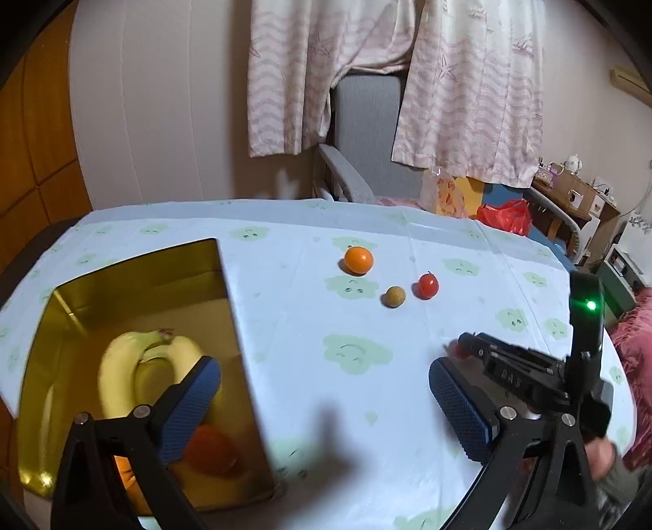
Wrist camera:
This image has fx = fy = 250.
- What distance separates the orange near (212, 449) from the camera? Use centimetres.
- around 12.2 cm
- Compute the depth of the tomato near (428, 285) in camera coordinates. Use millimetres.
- around 295 mm
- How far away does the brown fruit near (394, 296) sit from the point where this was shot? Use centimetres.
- around 28.3 cm
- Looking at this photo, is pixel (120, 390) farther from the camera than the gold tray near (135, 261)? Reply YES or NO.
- NO
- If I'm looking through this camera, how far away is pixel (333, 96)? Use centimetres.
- around 84.2 cm
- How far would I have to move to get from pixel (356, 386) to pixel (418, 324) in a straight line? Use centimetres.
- around 11.0 cm
